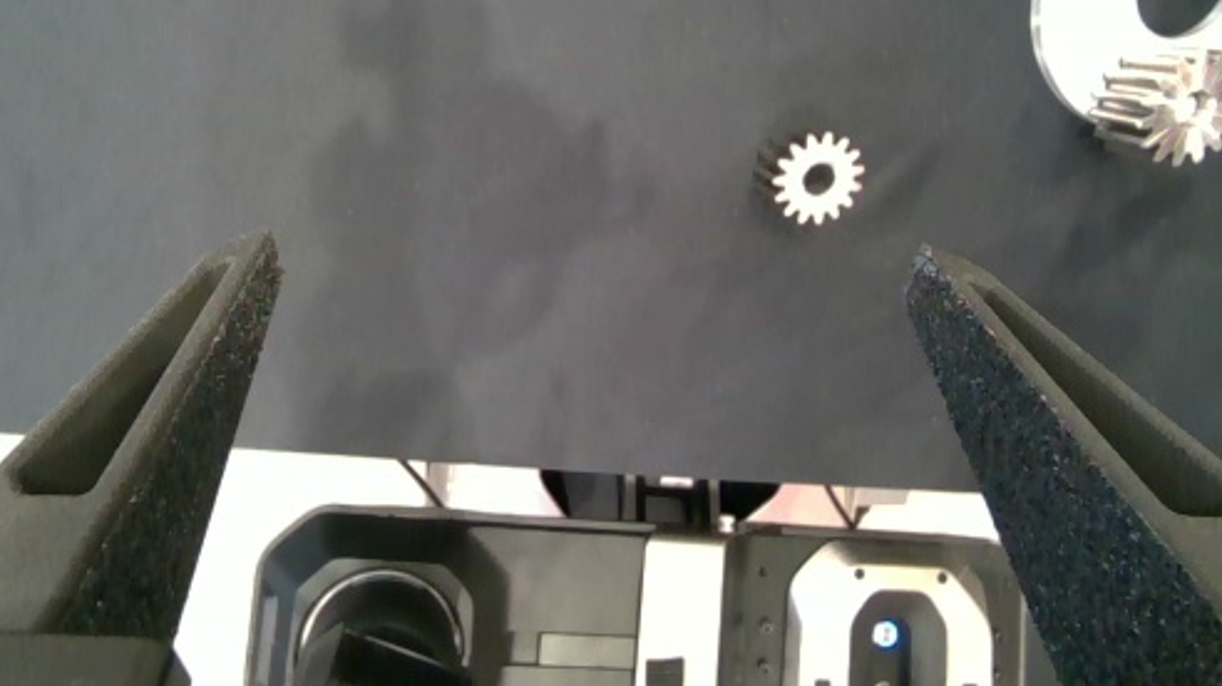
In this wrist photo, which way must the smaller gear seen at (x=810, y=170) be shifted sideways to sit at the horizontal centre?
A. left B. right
A
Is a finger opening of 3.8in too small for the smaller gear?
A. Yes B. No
B
